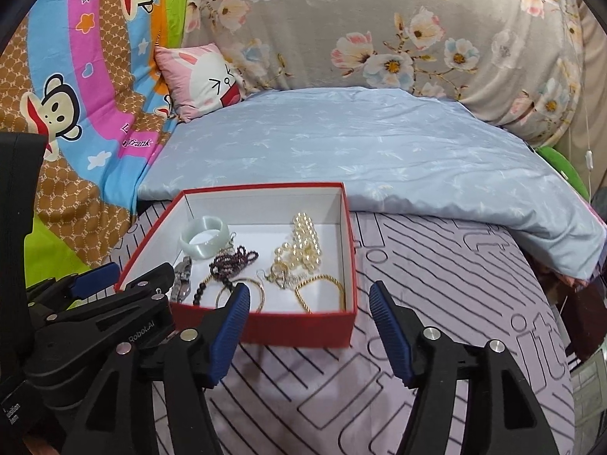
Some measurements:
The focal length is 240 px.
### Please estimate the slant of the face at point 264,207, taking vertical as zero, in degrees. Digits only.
4

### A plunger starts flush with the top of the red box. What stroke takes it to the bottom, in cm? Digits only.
6.4

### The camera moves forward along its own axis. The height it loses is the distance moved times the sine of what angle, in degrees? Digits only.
40

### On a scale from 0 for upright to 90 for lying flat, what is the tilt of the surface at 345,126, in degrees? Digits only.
89

